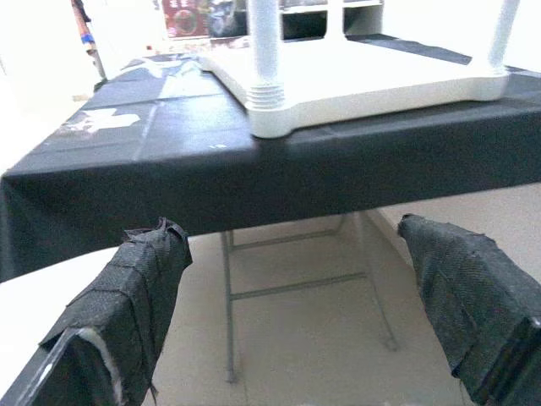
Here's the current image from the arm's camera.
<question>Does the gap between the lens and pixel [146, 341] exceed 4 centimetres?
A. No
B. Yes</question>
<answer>B</answer>
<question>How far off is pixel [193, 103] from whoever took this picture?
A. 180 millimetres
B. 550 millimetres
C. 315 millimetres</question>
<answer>B</answer>
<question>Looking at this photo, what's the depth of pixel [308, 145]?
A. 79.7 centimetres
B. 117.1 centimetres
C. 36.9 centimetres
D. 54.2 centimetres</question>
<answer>C</answer>
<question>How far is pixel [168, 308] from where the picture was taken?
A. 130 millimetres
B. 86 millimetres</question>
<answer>B</answer>
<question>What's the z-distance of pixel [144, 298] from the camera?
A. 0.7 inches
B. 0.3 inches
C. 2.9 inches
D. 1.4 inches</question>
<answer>C</answer>
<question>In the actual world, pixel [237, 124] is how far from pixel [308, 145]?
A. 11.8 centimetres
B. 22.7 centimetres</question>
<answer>A</answer>
